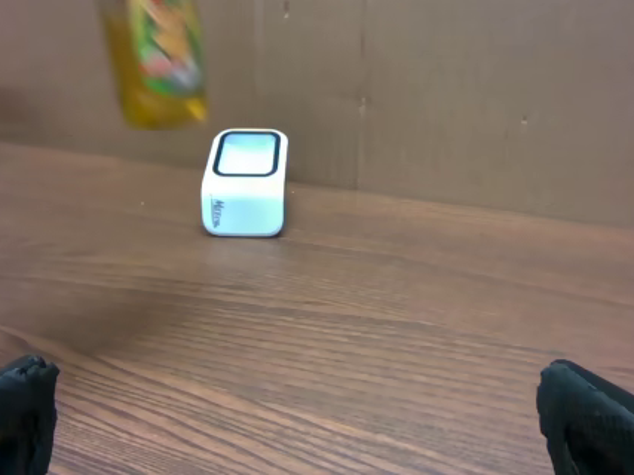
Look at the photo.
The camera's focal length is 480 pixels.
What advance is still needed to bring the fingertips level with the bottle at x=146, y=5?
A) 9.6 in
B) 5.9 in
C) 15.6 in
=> A
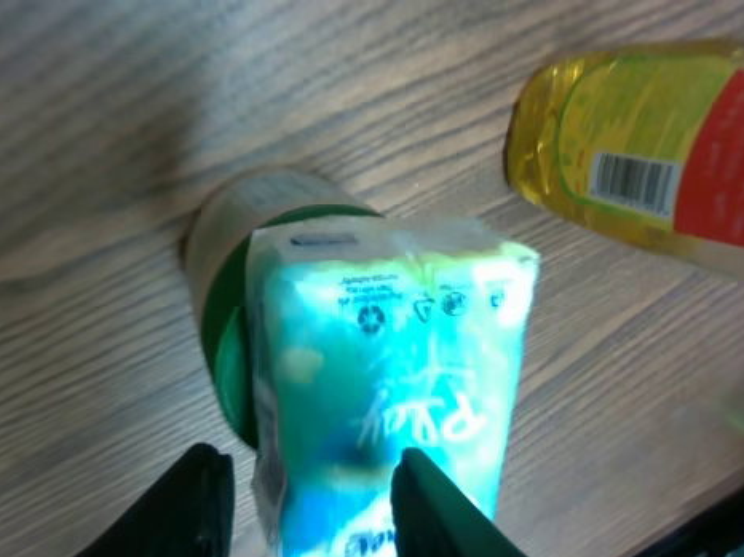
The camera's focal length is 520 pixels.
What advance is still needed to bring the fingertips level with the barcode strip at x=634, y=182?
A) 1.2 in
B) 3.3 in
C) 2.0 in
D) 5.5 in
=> B
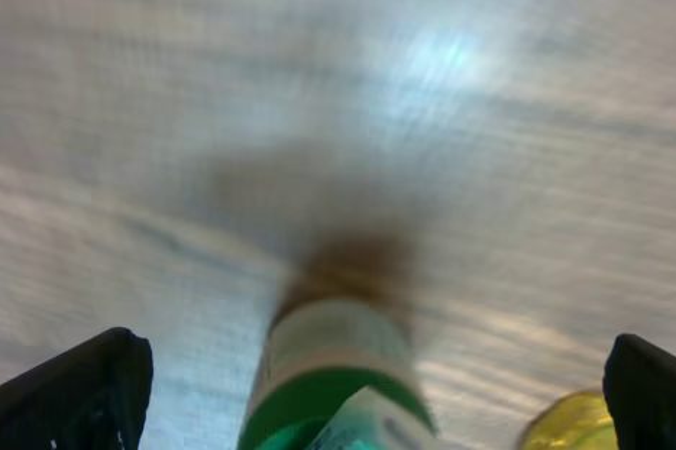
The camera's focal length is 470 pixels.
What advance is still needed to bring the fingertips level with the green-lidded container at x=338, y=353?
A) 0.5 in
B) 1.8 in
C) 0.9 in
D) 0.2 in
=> B
